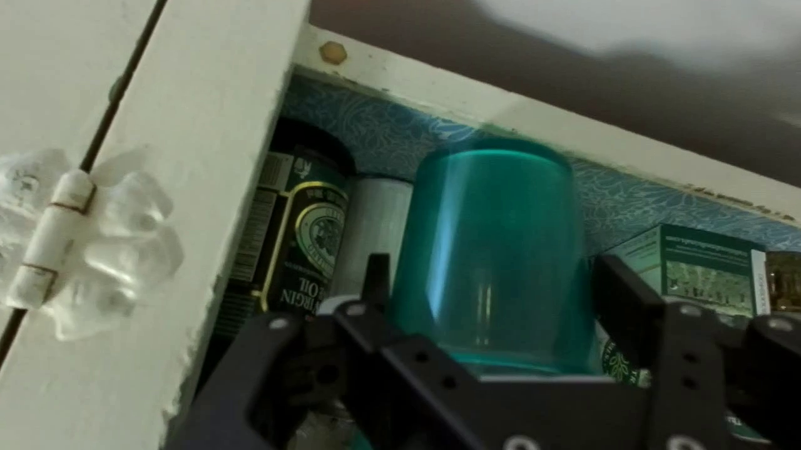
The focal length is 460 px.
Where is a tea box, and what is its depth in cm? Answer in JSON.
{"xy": [706, 262], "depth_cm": 26.8}
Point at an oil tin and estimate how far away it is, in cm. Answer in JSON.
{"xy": [312, 230], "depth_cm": 21.9}
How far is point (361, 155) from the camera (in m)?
0.255
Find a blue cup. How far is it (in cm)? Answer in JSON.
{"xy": [500, 219], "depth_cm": 15.8}
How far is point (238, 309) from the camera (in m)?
0.194
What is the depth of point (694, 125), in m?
0.336
